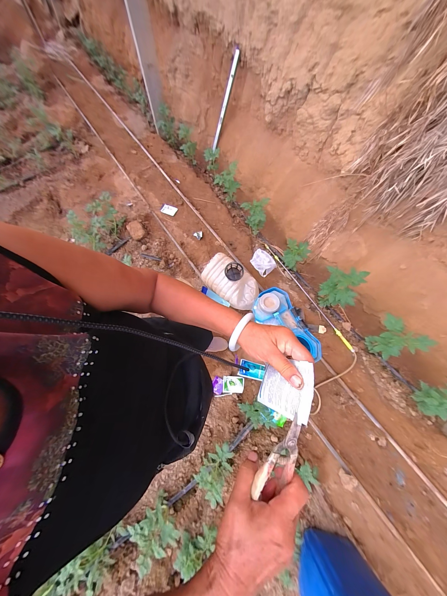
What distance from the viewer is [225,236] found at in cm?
157.1

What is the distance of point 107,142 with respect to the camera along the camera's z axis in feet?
6.220

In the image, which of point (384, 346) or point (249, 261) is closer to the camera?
point (384, 346)

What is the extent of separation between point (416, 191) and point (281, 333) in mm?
1170

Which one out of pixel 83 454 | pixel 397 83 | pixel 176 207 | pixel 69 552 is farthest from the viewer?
pixel 176 207

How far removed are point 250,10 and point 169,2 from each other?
92.0 centimetres

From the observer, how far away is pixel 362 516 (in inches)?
37.72

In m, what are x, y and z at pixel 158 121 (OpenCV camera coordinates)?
(-0.583, -1.577, 1.743)

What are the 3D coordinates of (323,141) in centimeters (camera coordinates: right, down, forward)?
(60.6, -94.9, 118.4)

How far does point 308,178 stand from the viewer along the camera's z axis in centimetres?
132.6

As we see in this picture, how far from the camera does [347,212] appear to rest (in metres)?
1.175

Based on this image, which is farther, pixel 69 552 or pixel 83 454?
pixel 83 454

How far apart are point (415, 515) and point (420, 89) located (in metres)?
1.915

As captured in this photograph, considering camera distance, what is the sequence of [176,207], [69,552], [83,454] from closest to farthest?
1. [69,552]
2. [83,454]
3. [176,207]

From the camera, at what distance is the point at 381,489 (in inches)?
39.71

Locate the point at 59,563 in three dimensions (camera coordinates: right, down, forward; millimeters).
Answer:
(-180, 293, 214)

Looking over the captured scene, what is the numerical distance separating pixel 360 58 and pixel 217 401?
74.31 inches

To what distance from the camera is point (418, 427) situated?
3.530 ft

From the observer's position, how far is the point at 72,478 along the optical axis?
0.265 meters

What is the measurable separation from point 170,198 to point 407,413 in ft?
7.287

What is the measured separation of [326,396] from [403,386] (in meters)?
0.482

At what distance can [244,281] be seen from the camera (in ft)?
4.025

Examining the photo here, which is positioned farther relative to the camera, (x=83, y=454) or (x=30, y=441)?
(x=83, y=454)
